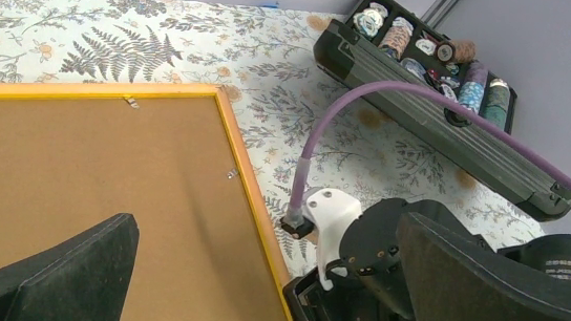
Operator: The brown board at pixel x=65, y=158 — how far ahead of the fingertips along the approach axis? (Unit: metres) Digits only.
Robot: 0.220
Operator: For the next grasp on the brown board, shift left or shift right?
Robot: left
